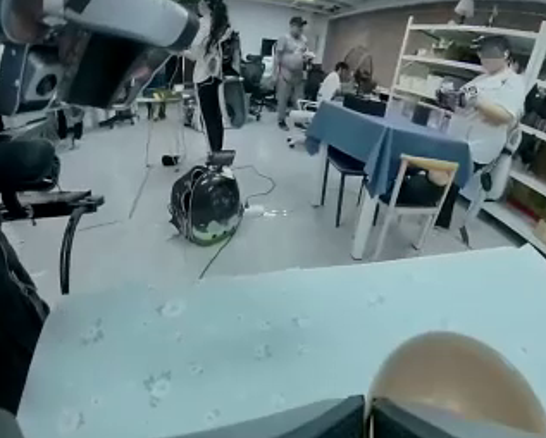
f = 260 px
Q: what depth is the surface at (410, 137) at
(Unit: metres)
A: 1.106 metres.
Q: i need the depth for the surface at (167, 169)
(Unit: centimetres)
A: 268.1 centimetres.
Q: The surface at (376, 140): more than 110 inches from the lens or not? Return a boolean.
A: False
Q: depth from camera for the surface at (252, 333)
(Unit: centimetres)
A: 22.4 centimetres.
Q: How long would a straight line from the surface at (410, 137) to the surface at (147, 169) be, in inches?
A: 96.7 inches.
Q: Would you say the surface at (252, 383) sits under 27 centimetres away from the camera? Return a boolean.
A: True
